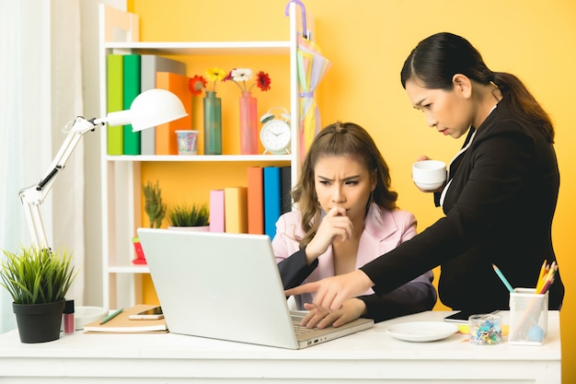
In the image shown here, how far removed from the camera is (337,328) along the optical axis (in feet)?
5.40

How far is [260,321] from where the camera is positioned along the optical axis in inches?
59.5

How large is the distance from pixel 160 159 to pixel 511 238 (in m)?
1.67

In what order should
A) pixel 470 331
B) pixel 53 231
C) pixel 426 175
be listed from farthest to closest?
pixel 53 231, pixel 426 175, pixel 470 331

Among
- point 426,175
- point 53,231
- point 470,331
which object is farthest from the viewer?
point 53,231

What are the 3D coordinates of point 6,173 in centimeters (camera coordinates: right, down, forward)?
(-94, -6, 262)

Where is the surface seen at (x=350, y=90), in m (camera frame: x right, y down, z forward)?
(0.26, -0.42, 3.27)

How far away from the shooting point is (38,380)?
61.8 inches

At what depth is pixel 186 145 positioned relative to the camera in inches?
122

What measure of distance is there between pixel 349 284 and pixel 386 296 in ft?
1.31

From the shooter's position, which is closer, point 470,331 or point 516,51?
point 470,331

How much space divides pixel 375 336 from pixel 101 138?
1.83m

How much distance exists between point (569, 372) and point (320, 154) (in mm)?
1638

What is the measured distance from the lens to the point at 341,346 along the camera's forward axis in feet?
4.99

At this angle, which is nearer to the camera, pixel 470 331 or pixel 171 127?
pixel 470 331

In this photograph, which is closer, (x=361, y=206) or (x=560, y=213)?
(x=361, y=206)

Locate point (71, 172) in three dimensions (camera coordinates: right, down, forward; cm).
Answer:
(-87, -8, 313)

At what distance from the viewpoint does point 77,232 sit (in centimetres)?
315

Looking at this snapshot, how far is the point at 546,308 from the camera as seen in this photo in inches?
59.0

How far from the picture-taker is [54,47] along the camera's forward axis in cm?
301

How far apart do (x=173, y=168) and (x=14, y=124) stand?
2.78 feet

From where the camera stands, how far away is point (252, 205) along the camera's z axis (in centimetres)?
305

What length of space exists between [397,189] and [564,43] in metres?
0.89
